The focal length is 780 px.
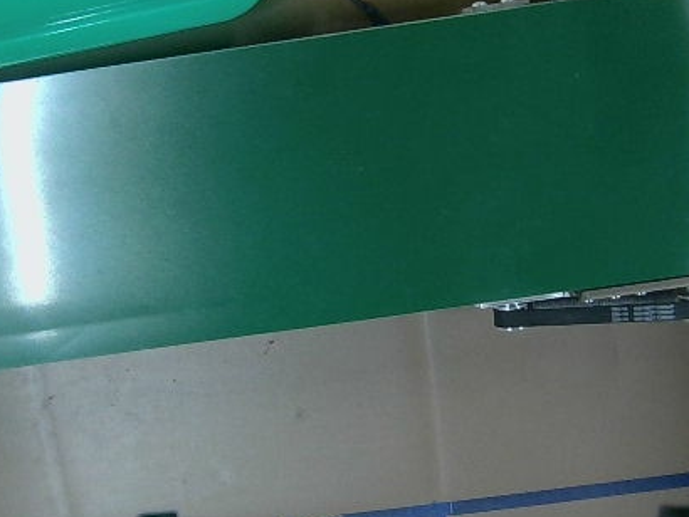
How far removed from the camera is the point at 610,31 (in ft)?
1.241

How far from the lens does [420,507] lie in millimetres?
517

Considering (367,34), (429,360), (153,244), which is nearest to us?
(367,34)

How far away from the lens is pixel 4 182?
400 millimetres

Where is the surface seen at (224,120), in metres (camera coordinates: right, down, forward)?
(-0.060, -0.070, 0.391)

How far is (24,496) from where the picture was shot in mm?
519

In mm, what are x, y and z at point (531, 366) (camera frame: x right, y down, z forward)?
(120, 69, 495)

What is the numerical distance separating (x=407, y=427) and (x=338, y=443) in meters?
0.046

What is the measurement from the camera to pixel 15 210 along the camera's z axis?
40.3 cm

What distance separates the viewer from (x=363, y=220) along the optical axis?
40.1 cm

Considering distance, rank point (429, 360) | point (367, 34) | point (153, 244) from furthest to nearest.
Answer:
point (429, 360) → point (153, 244) → point (367, 34)

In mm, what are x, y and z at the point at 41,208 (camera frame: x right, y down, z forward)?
(-156, -26, 403)

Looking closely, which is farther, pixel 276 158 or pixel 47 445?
pixel 47 445

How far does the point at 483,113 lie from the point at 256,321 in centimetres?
16.0

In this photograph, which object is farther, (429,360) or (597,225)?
(429,360)

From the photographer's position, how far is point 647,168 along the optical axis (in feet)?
1.288

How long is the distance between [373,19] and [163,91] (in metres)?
0.135

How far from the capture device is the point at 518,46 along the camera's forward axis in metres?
0.381

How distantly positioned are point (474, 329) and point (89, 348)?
9.02 inches

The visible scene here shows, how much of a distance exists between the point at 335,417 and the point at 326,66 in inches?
9.12

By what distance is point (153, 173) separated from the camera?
398 millimetres

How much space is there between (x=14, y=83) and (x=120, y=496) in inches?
10.90

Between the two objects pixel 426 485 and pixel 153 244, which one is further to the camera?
pixel 426 485
